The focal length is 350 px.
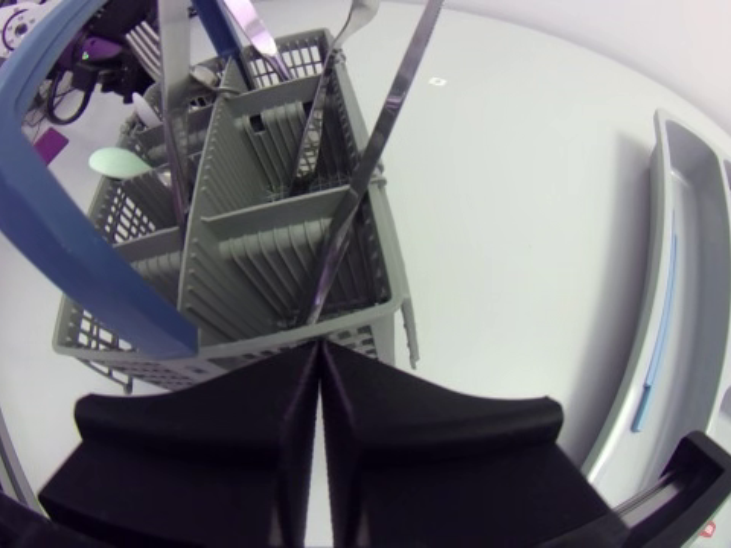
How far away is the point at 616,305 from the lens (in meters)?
0.205

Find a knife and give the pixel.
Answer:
[392, 107]

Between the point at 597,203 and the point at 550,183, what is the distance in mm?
48

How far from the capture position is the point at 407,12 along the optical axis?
0.464 m

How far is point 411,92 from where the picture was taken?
1.116 ft

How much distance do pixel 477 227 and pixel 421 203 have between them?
48 mm

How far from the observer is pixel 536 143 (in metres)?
0.284

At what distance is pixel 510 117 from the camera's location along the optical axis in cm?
30.5

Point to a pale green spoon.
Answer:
(118, 160)

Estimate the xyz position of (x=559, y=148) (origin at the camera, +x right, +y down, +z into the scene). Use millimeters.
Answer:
(190, -116, 280)

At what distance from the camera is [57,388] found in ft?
0.702

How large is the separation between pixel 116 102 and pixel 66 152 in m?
0.139

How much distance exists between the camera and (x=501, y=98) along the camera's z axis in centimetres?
32.2

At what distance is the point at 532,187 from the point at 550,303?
103 mm

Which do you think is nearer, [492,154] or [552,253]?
[552,253]

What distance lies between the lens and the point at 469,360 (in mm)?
205

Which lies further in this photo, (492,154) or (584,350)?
(492,154)

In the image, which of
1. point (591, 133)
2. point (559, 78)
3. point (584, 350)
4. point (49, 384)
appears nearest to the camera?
point (584, 350)

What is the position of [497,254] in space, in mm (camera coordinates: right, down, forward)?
(95, -13, 237)
